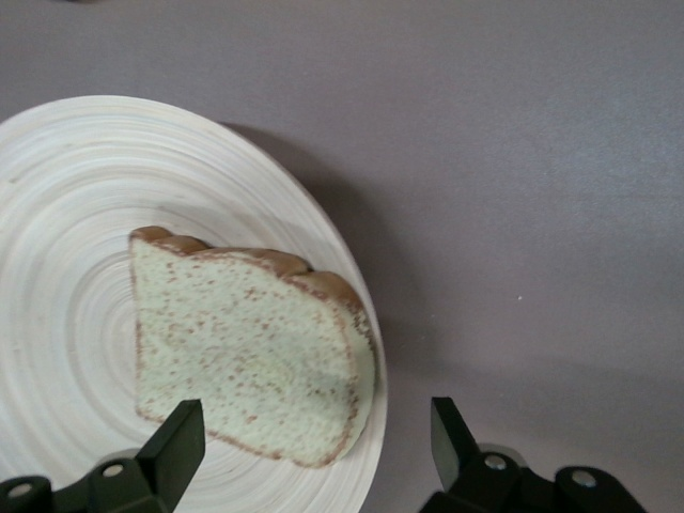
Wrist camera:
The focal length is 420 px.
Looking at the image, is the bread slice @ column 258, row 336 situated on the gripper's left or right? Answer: The answer is left.
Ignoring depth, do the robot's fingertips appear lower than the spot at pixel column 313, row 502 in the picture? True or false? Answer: False.
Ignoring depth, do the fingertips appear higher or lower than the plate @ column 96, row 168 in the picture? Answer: The fingertips are lower in the picture.
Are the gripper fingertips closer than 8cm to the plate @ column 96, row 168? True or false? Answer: false
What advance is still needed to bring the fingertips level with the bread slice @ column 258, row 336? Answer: 0.047m in the pointing direction.
